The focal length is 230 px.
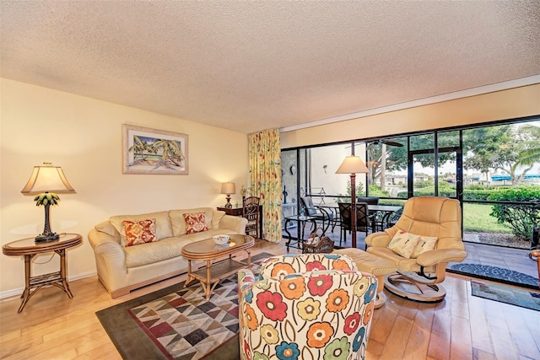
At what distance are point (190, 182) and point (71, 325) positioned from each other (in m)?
2.76

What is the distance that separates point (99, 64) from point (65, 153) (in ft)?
4.98

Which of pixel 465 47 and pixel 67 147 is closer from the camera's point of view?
pixel 465 47

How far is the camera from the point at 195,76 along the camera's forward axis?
266 cm

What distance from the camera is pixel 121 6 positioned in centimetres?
160

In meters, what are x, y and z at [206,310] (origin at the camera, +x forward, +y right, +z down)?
(2.37, -0.67, 1.37)

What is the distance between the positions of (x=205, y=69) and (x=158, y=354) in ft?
8.89

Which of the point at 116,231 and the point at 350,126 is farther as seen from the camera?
the point at 350,126

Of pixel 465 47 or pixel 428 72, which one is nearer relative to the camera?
pixel 465 47

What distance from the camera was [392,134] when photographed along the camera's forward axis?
3.91m

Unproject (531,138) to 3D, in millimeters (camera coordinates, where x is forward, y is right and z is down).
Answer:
(3439, 3989, -632)

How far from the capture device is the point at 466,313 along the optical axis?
227 cm

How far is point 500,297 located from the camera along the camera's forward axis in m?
2.55

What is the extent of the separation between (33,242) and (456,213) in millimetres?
4931

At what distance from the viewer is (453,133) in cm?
380

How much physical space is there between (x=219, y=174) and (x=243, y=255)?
6.39ft

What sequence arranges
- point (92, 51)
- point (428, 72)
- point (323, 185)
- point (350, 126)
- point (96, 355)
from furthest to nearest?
point (323, 185) → point (350, 126) → point (428, 72) → point (92, 51) → point (96, 355)

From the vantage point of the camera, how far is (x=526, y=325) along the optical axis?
81.3 inches

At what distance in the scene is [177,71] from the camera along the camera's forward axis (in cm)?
254

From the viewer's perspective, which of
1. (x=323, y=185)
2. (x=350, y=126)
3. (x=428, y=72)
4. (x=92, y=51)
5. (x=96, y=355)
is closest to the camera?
(x=96, y=355)

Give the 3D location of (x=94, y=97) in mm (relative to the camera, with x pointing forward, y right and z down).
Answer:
(3289, -2557, -1208)

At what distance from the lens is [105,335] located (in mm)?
1991

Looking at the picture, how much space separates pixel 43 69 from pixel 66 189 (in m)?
1.34
